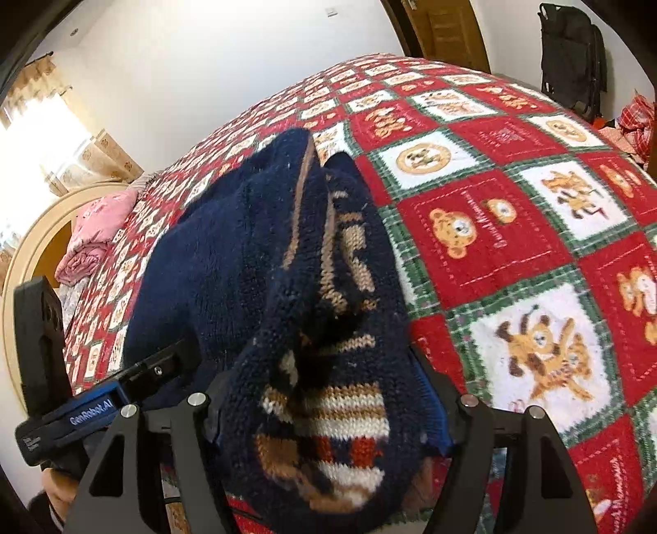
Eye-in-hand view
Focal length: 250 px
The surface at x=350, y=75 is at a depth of fifty-five centimetres.
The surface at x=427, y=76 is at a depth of thirty-five centimetres.
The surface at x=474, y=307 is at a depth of twelve centimetres.
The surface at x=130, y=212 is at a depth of ninety-eight centimetres.
